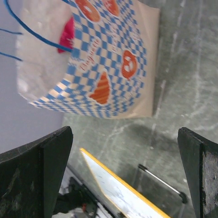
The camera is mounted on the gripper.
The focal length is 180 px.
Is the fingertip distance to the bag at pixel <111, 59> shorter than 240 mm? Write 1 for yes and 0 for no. 1
